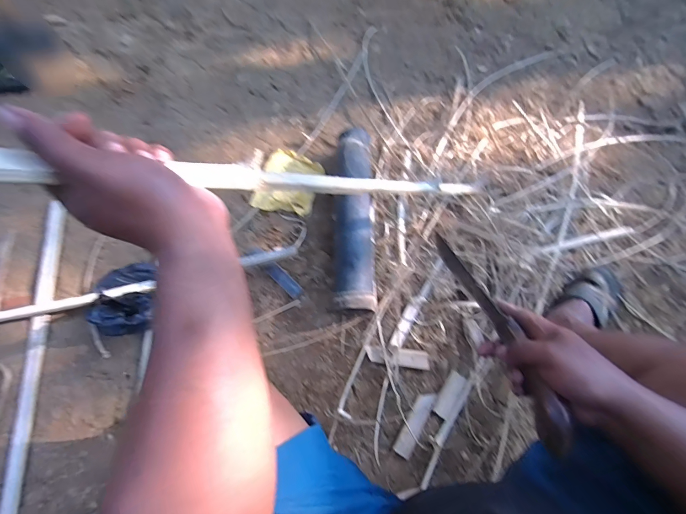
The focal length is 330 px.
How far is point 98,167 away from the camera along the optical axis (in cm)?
19.5

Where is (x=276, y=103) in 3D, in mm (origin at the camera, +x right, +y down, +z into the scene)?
(-206, -476, 1032)

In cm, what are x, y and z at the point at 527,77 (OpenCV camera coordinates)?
(63.2, -61.6, 114.3)

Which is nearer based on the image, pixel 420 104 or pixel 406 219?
pixel 406 219

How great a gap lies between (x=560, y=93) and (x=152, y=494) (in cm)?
140.9

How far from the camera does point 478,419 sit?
2.354 ft

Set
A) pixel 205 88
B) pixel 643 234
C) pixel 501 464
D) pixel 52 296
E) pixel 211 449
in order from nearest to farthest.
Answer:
pixel 211 449
pixel 501 464
pixel 52 296
pixel 643 234
pixel 205 88

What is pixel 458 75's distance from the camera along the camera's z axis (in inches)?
43.46

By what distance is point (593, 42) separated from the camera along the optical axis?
1261mm

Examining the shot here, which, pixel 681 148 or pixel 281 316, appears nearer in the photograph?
pixel 281 316

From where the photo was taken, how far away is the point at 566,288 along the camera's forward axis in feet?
2.696

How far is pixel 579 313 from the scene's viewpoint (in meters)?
0.721

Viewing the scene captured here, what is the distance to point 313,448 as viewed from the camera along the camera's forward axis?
0.335 m

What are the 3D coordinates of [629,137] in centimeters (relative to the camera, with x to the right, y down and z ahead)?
(89.9, -37.3, 104.4)

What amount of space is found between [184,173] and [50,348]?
75.1 cm

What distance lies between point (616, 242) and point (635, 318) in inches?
7.78

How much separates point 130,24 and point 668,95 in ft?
6.224

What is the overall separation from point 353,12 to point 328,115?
0.542 meters

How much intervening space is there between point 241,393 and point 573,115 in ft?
4.144

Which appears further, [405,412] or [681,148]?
[681,148]

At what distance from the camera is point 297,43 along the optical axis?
44.32 inches

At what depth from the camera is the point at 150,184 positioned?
209 mm

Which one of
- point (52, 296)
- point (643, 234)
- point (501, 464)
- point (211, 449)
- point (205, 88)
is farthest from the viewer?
point (205, 88)
